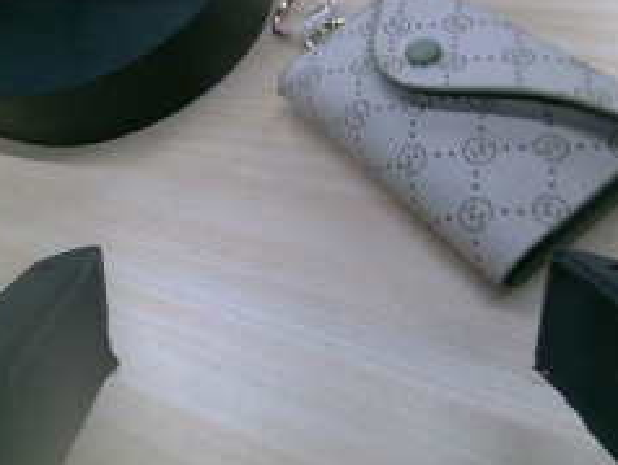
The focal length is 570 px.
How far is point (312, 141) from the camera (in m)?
0.197
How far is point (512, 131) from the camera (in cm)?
15.2
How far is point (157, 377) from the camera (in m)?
0.166
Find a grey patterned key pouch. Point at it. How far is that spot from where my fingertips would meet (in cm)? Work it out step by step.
Where the fingertips would meet: at (316, 274), depth ≈ 11.2 cm
Grey patterned key pouch: at (507, 138), depth ≈ 15.1 cm
Ahead = object depth - fingertip depth = 15.1 - 11.2 = 3.9 cm
Right of the fingertips ≈ 5.5 cm
Down from the fingertips ≈ -3.4 cm
Straight-line distance = √(ahead² + right² + down²) = √(3.9² + 5.5² + (-3.4)²) = 7.6 cm
